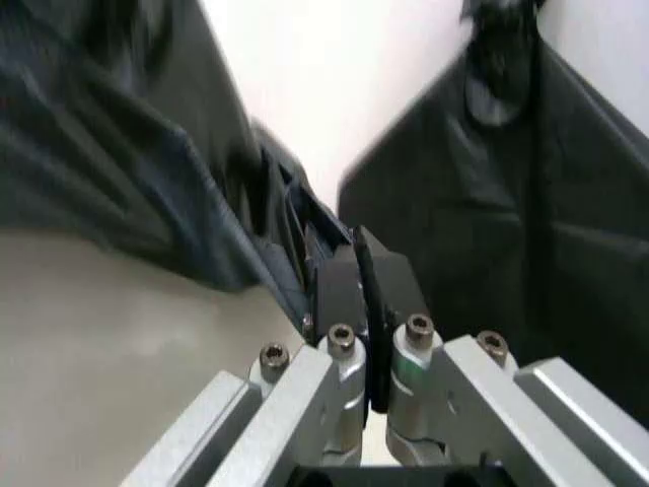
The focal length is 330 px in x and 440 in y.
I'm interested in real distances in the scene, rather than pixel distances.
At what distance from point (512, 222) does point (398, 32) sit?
21.0 centimetres

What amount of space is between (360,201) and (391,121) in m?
0.09

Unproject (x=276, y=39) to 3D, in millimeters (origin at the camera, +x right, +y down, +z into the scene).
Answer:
(-68, -246, 517)

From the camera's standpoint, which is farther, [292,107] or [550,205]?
[292,107]

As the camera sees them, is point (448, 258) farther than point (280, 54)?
No

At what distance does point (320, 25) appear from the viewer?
45.8 centimetres

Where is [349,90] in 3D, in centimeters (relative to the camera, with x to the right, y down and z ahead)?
(3.9, -15.4, 43.2)

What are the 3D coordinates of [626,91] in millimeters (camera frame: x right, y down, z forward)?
(243, -92, 257)

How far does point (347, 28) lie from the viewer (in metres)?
0.43

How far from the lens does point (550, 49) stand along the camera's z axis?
271mm

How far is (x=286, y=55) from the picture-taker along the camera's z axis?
0.50 metres

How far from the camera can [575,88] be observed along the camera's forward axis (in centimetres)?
25.3

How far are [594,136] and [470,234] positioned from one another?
0.11 metres

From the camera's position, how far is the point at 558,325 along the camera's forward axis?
0.852ft

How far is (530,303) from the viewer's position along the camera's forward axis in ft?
0.92

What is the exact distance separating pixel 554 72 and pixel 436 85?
102 millimetres

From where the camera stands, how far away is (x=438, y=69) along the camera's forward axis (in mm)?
355

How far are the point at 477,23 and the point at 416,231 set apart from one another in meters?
0.15

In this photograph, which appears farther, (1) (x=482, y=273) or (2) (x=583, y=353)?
(1) (x=482, y=273)

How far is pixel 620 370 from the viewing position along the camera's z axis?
0.744ft

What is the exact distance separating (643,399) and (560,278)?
2.96 inches

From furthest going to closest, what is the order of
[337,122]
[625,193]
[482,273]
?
[337,122]
[482,273]
[625,193]

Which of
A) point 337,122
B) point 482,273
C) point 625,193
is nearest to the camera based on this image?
point 625,193
